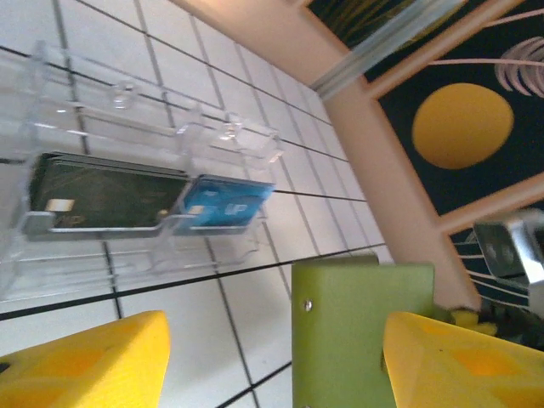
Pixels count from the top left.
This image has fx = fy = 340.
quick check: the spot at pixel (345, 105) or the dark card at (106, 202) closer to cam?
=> The dark card at (106, 202).
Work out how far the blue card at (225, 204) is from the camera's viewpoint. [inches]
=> About 11.0 inches.
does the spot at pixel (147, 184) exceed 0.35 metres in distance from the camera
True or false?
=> False.
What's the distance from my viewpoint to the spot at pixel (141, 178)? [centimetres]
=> About 20.5 centimetres.
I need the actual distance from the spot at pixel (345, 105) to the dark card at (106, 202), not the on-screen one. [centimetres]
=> About 73.8 centimetres.
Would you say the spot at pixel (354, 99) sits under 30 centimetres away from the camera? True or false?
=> False.
